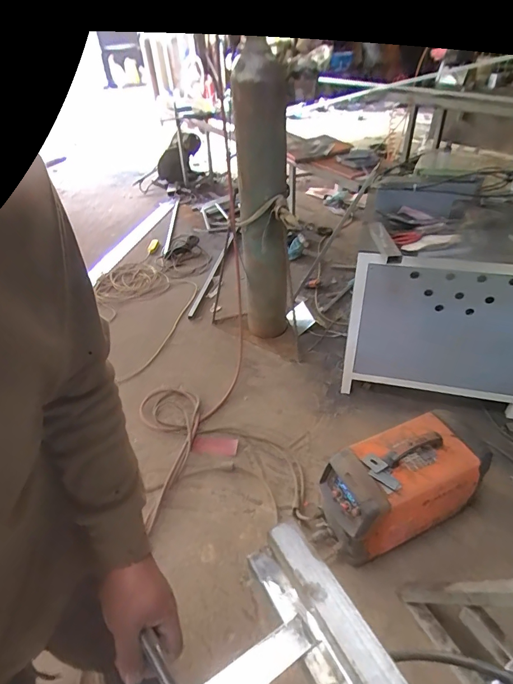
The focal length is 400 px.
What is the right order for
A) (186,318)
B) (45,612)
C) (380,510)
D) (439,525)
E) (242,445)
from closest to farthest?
(45,612) < (380,510) < (439,525) < (242,445) < (186,318)

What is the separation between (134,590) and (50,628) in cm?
19.9

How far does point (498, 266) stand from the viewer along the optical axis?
137.5 centimetres

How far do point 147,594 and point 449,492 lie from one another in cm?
104.4

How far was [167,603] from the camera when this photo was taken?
0.437 metres

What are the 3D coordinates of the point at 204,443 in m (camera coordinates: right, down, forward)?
(-0.224, 0.437, 1.715)

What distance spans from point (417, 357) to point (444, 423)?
17.53 inches

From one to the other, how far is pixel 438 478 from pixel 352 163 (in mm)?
1626

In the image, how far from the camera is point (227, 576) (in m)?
1.269

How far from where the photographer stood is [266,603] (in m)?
1.180

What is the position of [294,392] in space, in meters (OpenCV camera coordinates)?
(0.182, 0.244, 1.912)

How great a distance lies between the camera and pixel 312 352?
219.0 centimetres

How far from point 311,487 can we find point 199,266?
178.0 cm

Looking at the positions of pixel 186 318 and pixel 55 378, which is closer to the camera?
pixel 55 378

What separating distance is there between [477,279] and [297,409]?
907mm

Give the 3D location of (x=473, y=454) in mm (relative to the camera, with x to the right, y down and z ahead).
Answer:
(651, 339, 1190)

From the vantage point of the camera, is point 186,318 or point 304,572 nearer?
point 304,572

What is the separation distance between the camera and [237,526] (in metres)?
1.389

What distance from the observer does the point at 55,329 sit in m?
0.285

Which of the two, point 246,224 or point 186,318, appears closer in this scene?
point 246,224

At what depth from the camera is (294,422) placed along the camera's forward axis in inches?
69.72

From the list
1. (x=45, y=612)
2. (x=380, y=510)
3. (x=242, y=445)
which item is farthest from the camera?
(x=242, y=445)

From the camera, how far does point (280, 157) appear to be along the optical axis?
5.579 feet
